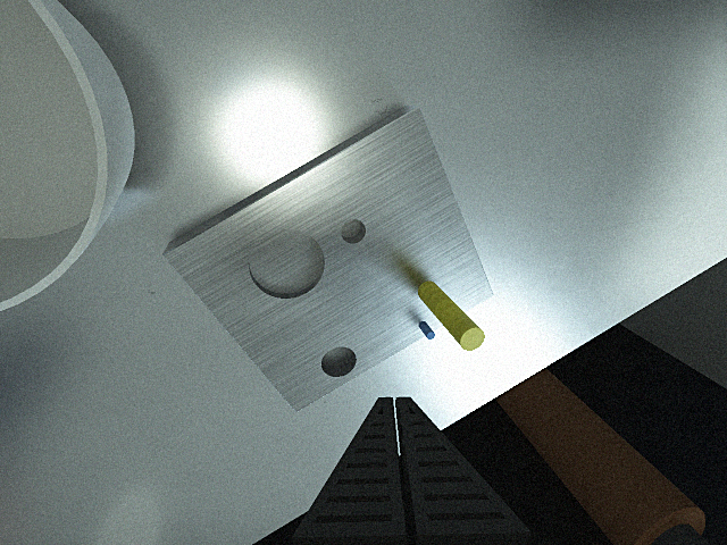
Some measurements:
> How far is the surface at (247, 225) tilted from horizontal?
0 deg.
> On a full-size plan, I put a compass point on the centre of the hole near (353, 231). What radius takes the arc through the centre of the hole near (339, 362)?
3 inches.
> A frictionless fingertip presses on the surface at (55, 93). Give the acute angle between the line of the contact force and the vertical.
0 deg.
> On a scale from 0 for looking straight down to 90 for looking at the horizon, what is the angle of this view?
27 deg.
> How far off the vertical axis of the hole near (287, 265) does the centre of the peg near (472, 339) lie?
3 inches.
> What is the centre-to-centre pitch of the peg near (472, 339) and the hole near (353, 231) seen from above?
2 inches.
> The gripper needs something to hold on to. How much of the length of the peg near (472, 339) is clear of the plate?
2 inches.
